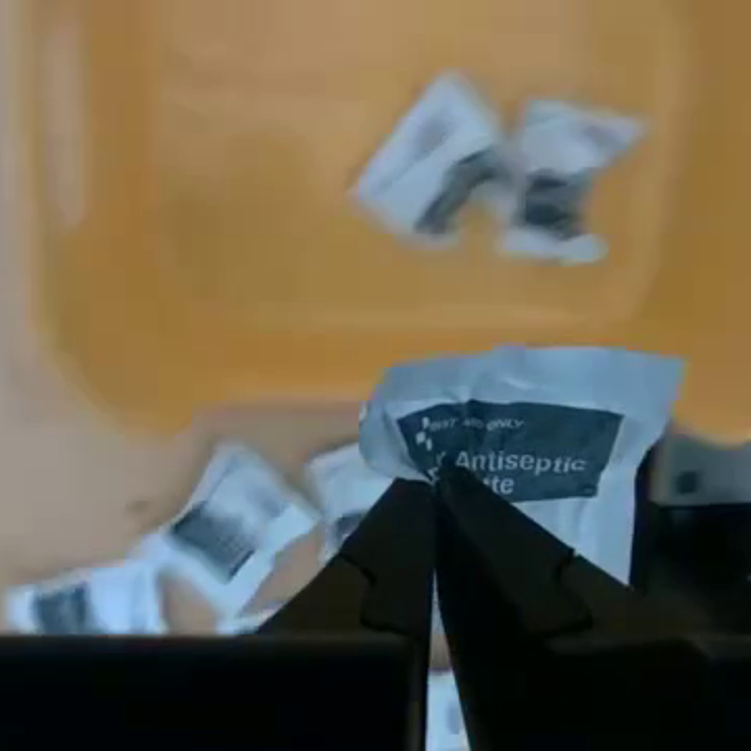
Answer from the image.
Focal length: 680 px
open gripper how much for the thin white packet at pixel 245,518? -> about 5.5 centimetres
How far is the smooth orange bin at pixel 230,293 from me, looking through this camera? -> about 23.1 centimetres
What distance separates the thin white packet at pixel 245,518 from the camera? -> about 25.7 centimetres
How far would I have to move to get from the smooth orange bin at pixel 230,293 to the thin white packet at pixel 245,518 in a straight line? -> about 8.6 centimetres
